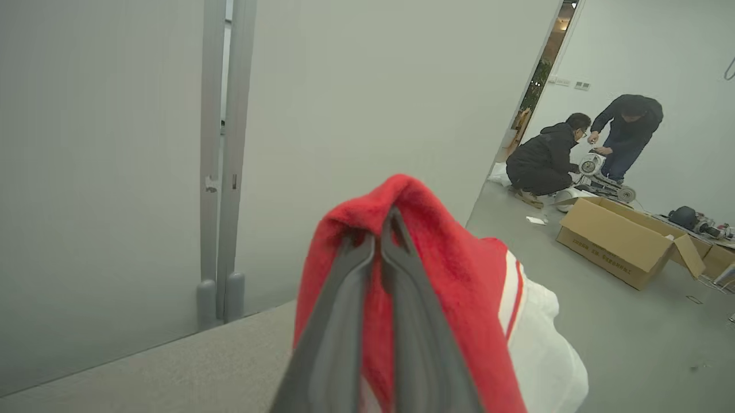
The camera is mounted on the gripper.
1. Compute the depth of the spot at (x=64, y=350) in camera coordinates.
Approximately 20.0in.
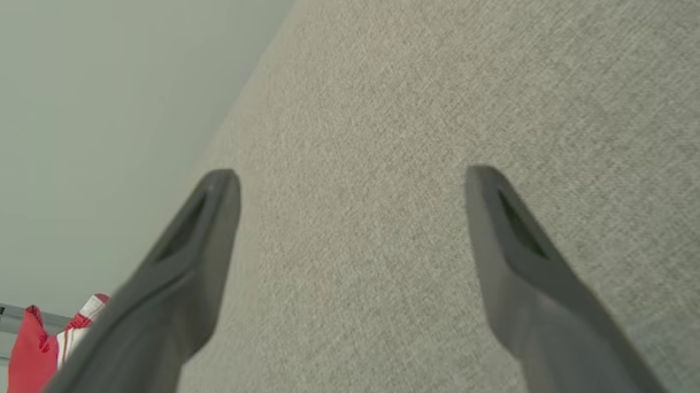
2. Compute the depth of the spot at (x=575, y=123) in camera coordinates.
Approximately 6.7in.
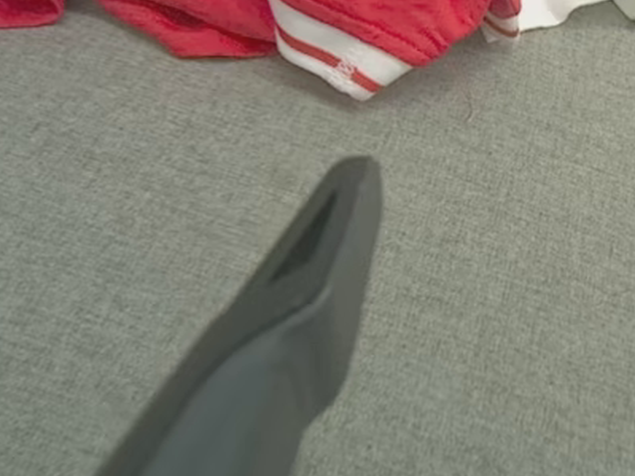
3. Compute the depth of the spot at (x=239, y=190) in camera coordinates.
Approximately 8.7in.
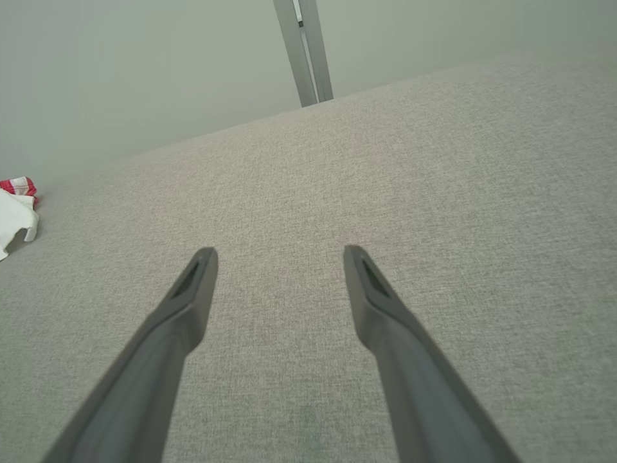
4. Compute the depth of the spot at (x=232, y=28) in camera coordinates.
Approximately 24.5in.
